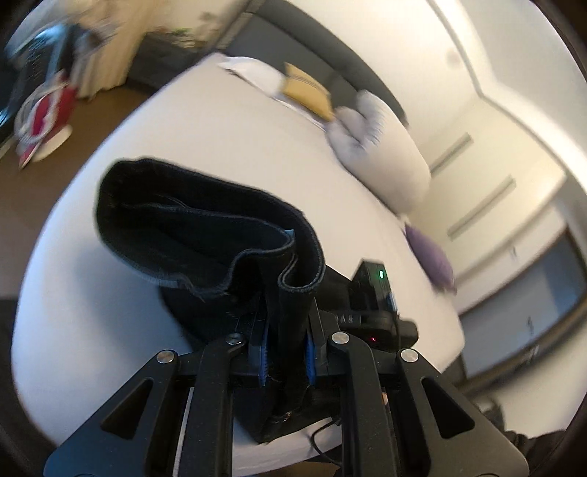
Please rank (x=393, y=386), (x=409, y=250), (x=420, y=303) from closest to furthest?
(x=393, y=386), (x=420, y=303), (x=409, y=250)

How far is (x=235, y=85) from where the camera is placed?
88.9 cm

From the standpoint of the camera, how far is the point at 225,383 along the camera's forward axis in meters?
0.055

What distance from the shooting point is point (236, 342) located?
7.6 centimetres

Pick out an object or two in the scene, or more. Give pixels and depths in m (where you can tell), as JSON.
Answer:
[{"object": "white bed", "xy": [109, 330], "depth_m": 0.154}, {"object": "black denim pants", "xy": [206, 242]}, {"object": "purple cushion", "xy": [433, 257], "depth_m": 1.034}, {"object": "yellow cushion", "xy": [308, 91], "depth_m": 1.306}]

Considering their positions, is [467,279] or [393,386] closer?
[393,386]

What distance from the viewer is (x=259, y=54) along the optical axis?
53.56 inches

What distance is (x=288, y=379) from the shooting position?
100 millimetres

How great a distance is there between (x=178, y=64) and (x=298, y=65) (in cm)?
101.8

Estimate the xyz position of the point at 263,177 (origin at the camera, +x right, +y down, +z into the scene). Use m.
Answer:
(-0.057, -0.141, 0.509)

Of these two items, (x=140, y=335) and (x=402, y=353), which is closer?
(x=402, y=353)

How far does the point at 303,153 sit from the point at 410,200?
0.842 metres

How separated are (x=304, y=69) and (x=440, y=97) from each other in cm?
174.0

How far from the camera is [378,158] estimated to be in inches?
42.04

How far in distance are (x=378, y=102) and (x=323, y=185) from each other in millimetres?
947

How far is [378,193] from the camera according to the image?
3.982ft

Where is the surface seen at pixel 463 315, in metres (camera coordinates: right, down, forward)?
(2.104, 0.927, 2.000)

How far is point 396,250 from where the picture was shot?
2.951 ft
